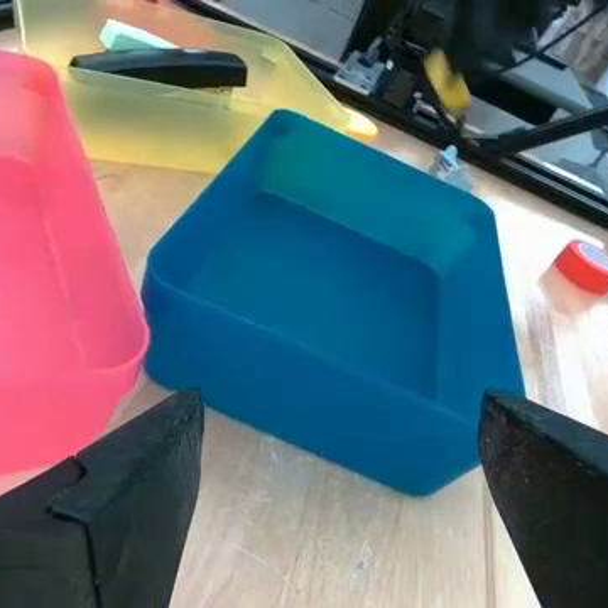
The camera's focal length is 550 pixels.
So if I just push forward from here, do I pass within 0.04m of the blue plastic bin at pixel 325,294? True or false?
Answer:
false
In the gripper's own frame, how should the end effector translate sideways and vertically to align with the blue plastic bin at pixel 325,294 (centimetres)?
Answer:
1.6 right / 6.5 down
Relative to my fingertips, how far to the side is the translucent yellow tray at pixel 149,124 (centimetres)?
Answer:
11.1 left
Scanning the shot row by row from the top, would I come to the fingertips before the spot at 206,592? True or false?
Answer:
true
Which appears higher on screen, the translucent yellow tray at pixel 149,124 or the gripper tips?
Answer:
the translucent yellow tray at pixel 149,124
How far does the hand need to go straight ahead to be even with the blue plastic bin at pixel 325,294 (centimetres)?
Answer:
26.5
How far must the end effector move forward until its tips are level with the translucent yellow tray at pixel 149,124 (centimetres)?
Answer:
32.0
